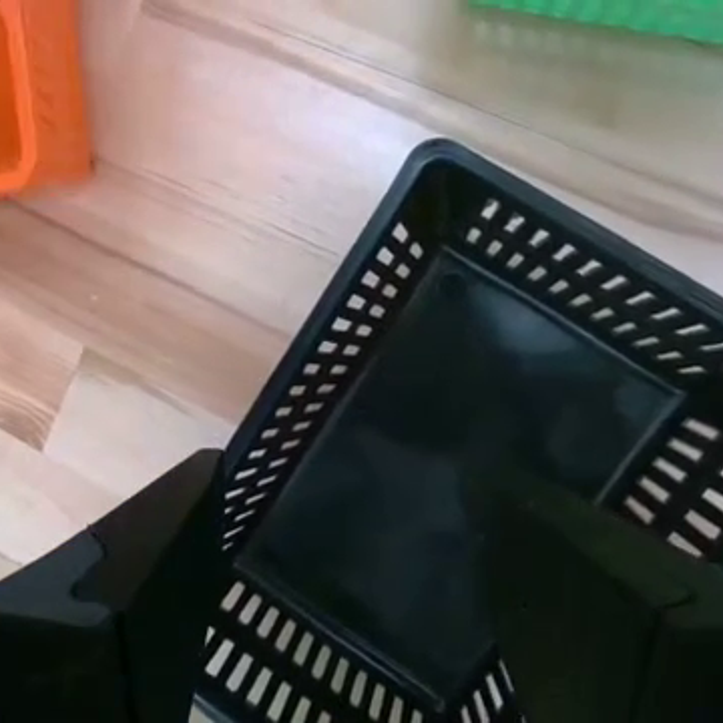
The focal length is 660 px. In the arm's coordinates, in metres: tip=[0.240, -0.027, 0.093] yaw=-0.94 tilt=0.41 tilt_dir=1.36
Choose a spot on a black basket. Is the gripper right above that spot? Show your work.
Black basket: pixel (509, 350)
Spot straight below the gripper: (406, 408)
Error right in the image ≈ 0.031 m
Error up in the image ≈ 0.018 m
Image right, in the arm's axes = (cos(yaw), sin(yaw)) = (cos(-0.94), sin(-0.94)) = (0.590, -0.808)
Image up, in the arm's axes = (-sin(yaw), cos(yaw)) = (0.808, 0.590)
Move = error right · image right + error up · image up = 0.031 · (0.590, -0.808) + 0.018 · (0.808, 0.590) = (0.033, -0.014) m
Target = tip + move = (0.240, -0.027) + (0.033, -0.014) = (0.273, -0.041) m
Distance to move = √(0.033² + (-0.014)²) = 0.036 m
Lined up (within 0.02 m)? 0.036 ≥ 0.02, so no
